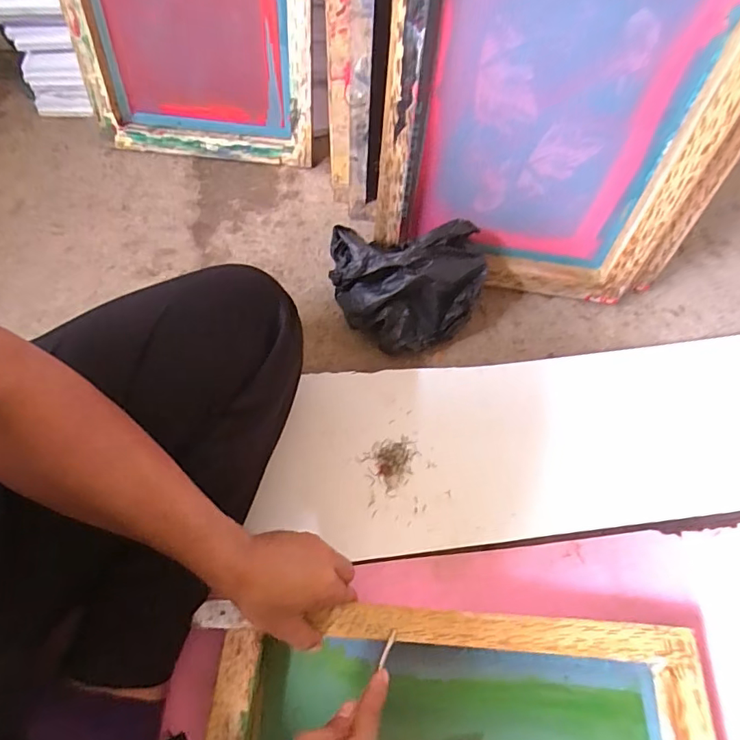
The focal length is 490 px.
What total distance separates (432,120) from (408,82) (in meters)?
0.058

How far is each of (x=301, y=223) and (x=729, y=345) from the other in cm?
65.2

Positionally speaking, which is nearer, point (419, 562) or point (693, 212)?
point (419, 562)

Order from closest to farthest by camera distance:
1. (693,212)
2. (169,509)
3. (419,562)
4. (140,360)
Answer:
(169,509)
(140,360)
(419,562)
(693,212)

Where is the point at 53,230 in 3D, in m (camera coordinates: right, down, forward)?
(-0.477, -0.210, 0.739)

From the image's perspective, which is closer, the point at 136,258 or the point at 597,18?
the point at 597,18

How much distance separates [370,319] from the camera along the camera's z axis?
25.77 inches

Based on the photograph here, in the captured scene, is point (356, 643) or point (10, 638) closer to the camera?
point (10, 638)

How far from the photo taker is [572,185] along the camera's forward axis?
62.2 centimetres

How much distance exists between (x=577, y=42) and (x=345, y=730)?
0.675m

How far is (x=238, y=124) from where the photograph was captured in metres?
0.806

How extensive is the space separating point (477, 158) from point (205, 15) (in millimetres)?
502

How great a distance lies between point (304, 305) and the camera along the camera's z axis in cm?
71.7

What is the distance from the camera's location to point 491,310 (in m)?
0.714

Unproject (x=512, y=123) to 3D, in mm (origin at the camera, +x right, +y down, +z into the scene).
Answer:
(166, -287, 570)

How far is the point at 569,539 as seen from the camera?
22.31 inches

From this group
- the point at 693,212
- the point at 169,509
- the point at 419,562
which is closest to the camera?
the point at 169,509

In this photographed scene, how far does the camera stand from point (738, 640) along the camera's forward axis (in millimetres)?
528

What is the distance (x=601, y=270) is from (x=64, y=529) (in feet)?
2.371

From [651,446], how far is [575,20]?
492mm

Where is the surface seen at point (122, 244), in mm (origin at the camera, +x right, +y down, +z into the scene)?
(-374, -190, 739)

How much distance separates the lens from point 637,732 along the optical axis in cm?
48.2

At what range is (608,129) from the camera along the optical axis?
56.0cm
